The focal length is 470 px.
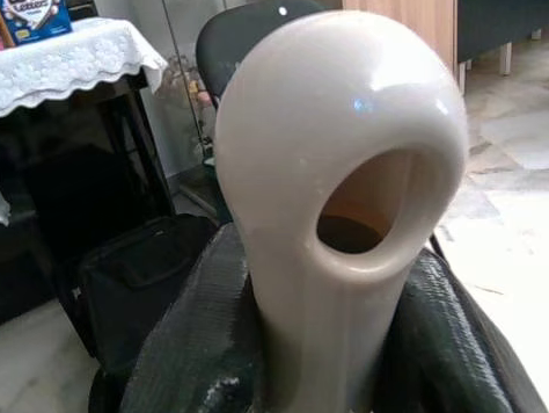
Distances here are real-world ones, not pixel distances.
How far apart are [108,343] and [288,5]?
87.3 cm

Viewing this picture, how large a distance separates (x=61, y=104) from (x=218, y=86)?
0.34 metres

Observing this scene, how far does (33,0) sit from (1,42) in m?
0.11

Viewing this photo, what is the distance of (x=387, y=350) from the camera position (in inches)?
2.98

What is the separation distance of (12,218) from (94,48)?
0.40 m

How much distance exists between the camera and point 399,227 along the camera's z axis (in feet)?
0.20

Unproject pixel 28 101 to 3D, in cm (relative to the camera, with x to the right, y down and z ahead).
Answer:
(-50.5, -21.6, 96.8)

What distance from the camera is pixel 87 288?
3.534 feet

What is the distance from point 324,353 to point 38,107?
1079 millimetres

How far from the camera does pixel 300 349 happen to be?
0.221ft

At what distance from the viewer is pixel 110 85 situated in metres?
1.06

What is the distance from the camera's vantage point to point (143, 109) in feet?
3.87

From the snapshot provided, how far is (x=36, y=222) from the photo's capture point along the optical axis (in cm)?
97.8

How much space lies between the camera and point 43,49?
3.195 feet

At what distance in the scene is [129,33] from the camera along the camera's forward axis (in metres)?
1.04

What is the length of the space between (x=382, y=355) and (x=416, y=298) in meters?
0.01

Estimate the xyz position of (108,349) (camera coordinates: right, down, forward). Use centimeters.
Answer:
(-30.9, 26.6, 87.7)

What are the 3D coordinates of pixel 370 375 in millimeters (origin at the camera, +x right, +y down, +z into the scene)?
(15, 27, 75)
